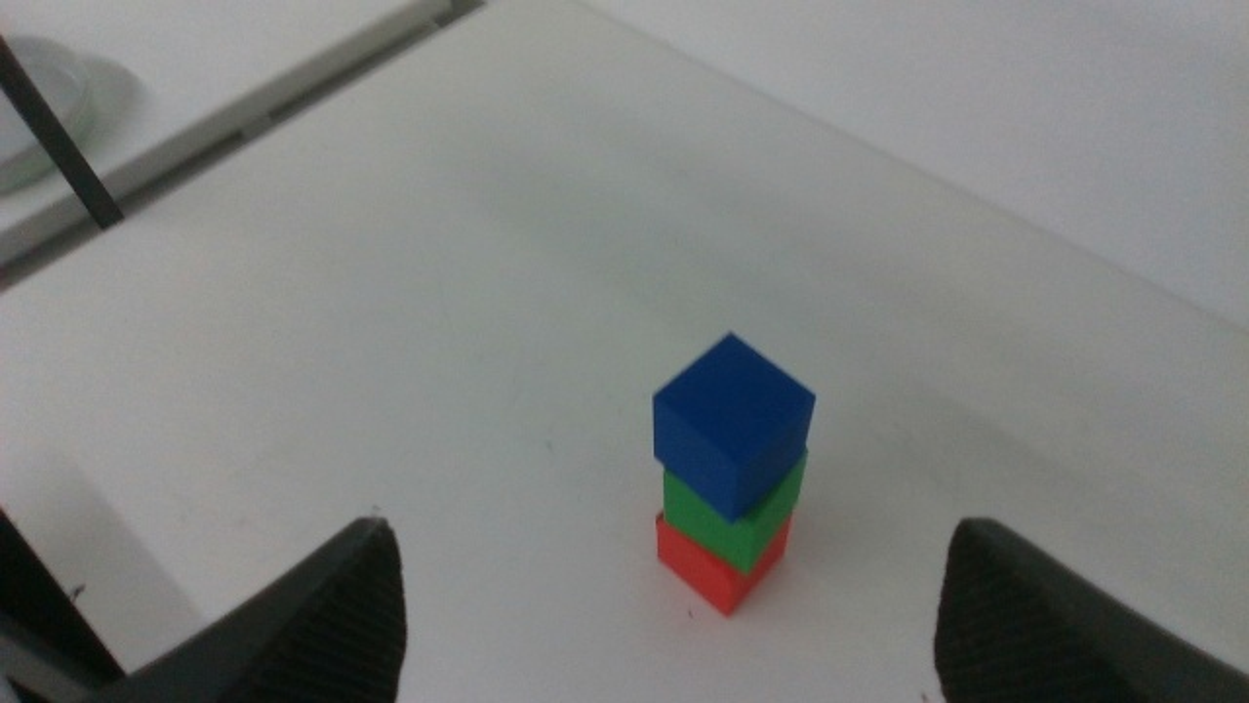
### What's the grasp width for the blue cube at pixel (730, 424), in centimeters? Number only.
6.6

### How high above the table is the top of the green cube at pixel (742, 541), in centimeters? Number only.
9.8

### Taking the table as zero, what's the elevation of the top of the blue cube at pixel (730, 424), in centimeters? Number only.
14.6

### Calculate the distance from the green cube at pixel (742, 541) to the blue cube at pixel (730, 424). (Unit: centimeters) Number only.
7.0

